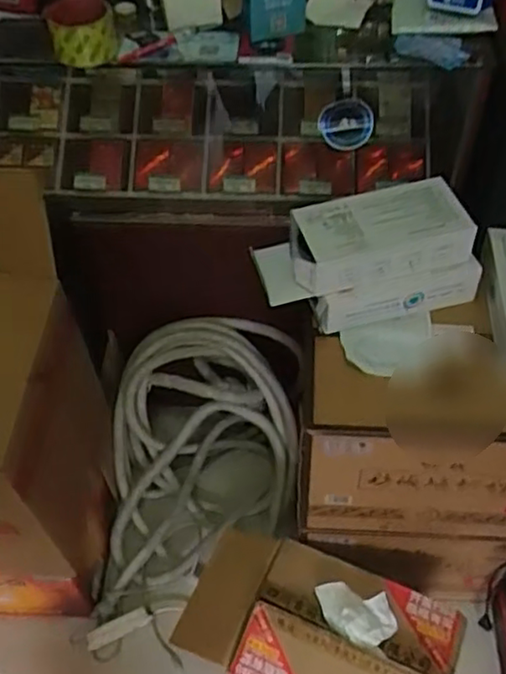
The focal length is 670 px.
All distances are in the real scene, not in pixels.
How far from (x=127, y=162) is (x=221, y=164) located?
15.6 centimetres

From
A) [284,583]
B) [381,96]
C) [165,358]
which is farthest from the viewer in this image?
[165,358]

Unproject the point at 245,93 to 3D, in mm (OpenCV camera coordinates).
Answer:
(-12, -426, 1192)

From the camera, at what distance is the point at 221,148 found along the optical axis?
1140 millimetres

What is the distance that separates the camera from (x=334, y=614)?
982mm

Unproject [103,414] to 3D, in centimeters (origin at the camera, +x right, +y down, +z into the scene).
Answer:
(-28.6, 15.0, 127.9)

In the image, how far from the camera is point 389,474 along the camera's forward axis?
922 mm

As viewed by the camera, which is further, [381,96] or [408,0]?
[381,96]

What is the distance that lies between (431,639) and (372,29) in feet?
2.956

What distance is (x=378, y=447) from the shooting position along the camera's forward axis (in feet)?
2.828

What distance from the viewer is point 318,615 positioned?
991mm

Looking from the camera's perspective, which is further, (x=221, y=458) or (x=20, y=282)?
(x=221, y=458)

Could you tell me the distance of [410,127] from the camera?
115.3 centimetres

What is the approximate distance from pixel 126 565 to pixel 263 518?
292 mm

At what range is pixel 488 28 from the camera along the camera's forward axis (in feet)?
3.097

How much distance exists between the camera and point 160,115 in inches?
46.13

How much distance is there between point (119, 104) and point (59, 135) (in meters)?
0.116

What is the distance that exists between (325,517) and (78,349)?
526 mm

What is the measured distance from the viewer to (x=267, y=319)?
1.343 metres

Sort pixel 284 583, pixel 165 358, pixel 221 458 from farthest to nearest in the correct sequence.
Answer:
pixel 221 458 → pixel 165 358 → pixel 284 583

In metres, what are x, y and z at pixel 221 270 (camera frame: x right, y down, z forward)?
(-0.058, -0.121, 1.241)

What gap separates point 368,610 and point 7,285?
0.722 metres
